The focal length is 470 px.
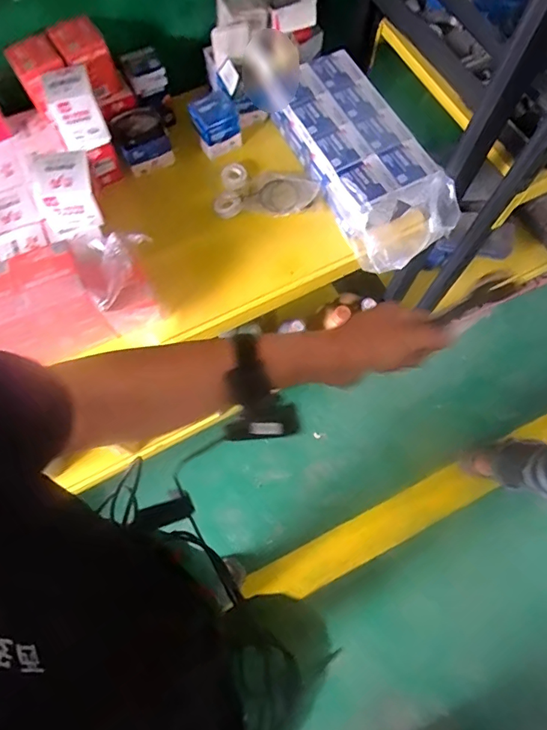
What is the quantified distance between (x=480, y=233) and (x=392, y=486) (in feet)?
2.92

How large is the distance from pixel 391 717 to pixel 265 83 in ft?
4.91

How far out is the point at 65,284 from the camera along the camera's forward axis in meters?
0.63

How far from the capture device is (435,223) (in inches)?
30.85

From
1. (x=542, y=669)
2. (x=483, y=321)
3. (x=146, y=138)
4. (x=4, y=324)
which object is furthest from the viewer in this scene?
(x=483, y=321)

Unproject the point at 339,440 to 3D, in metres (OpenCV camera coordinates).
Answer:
(0.215, 0.247, 1.552)

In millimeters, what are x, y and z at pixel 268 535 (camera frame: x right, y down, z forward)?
(-15, 485, 1350)

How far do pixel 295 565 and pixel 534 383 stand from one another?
0.93m

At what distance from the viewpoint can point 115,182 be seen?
88.4 cm

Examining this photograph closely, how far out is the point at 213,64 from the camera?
84.4 cm

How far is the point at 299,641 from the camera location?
76.3cm

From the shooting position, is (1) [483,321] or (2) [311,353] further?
(1) [483,321]

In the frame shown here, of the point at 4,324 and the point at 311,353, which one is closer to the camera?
the point at 311,353

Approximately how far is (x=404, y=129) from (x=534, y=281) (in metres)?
1.04

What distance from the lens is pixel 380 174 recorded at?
77.8cm

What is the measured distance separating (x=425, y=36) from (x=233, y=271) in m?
0.56

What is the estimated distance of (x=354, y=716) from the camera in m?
1.21

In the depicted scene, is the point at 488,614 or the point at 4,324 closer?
the point at 4,324

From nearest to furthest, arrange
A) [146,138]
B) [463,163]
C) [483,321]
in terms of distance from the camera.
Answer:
[463,163] < [146,138] < [483,321]

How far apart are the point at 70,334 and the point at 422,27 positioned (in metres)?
0.82

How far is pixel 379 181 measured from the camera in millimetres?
770

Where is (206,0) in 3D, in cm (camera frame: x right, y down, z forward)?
(-11.6, -63.3, 82.3)

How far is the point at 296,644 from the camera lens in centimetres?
75.6
